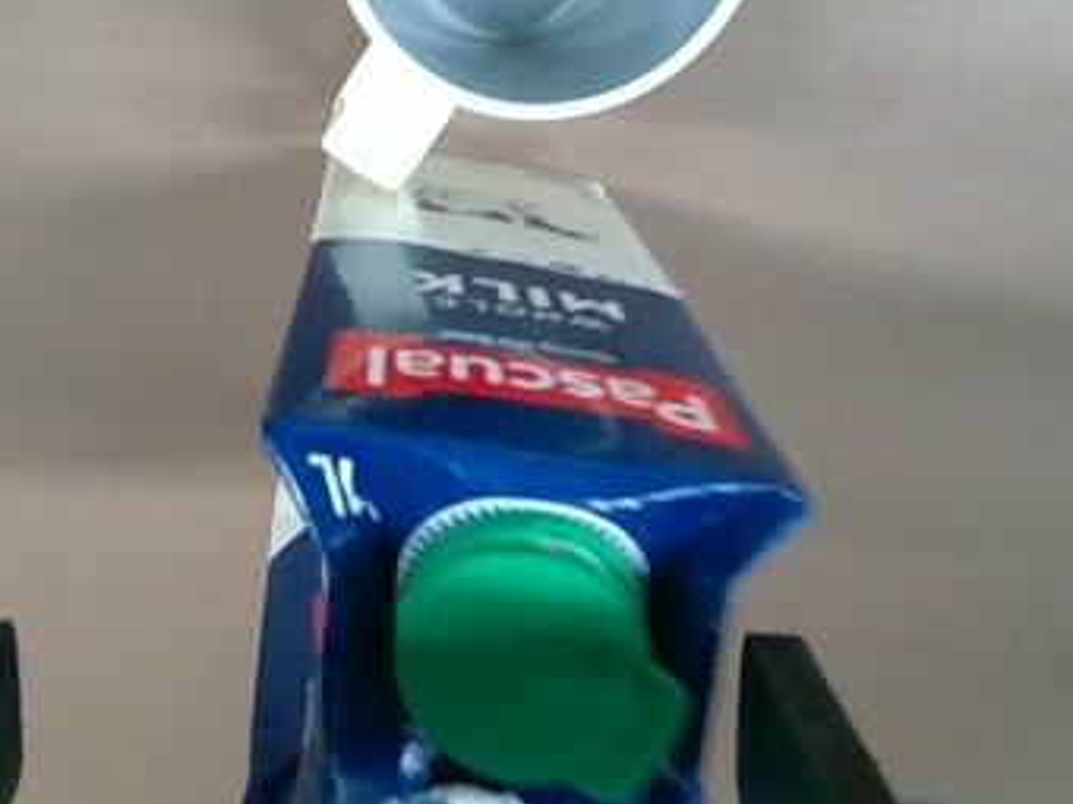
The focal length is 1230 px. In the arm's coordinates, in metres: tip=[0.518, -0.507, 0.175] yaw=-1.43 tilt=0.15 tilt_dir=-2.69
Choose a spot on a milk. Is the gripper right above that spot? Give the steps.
Milk: pixel (497, 651)
Spot straight below the gripper: (381, 699)
Gap right in the picture: about 0.015 m
Gap up in the picture: about 0.017 m
Picture right, in the arm's axes = (cos(yaw), sin(yaw)) = (cos(-1.43), sin(-1.43)) = (0.140, -0.990)
Picture up, in the arm's axes = (-sin(yaw), cos(yaw)) = (0.990, 0.140)
Move = gap right * picture right + gap up * picture up = 0.015 * (0.140, -0.990) + 0.017 * (0.990, 0.140) = (0.019, -0.012) m
New position = tip + move = (0.518, -0.507) + (0.019, -0.012) = (0.537, -0.519) m
Length of the move = sqrt(0.019^2 + (-0.012)^2) = 0.022 m
Lined up (within 0.02 m)? 0.022 >= 0.02, so no
